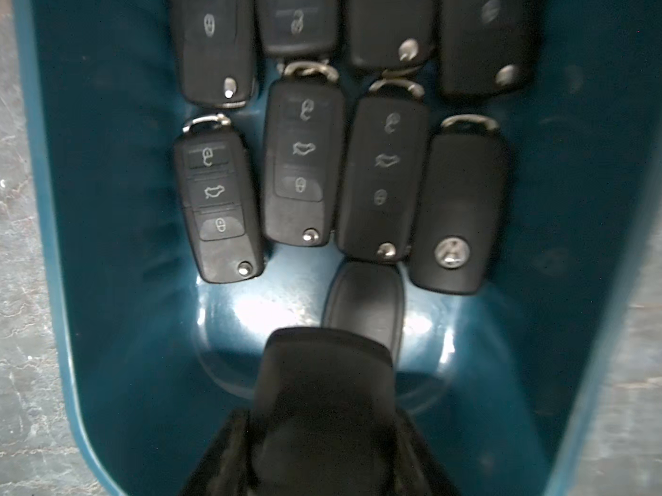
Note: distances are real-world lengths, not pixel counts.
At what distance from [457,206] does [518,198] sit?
0.022 meters

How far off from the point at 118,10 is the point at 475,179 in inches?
5.49

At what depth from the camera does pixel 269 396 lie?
8.4 cm

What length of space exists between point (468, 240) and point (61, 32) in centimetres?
15.0

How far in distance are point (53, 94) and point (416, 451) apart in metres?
0.130

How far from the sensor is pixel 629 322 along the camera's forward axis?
15.7 cm

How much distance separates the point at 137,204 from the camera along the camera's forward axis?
0.401ft

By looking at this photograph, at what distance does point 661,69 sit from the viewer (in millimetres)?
75

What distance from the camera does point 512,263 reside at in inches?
4.99

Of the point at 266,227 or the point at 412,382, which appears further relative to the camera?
the point at 412,382

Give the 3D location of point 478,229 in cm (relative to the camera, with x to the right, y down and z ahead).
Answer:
(5.9, -0.7, 13.1)

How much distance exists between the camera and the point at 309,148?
0.417ft

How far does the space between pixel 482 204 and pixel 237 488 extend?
0.120 meters

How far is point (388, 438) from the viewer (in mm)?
85

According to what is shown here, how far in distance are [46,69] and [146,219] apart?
56 millimetres

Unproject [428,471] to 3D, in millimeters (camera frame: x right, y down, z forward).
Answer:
(20, 44, 69)

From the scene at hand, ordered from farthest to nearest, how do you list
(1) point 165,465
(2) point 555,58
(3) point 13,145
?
(3) point 13,145
(1) point 165,465
(2) point 555,58

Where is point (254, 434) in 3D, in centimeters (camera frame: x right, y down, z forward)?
(-2.0, 4.5, 8.3)

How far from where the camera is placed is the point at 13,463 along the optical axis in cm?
21.3

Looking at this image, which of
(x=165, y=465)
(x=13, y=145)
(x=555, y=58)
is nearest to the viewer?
(x=555, y=58)

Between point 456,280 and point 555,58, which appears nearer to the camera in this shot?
point 555,58

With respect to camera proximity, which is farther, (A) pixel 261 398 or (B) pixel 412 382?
(B) pixel 412 382

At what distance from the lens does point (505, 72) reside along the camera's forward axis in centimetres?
11.6
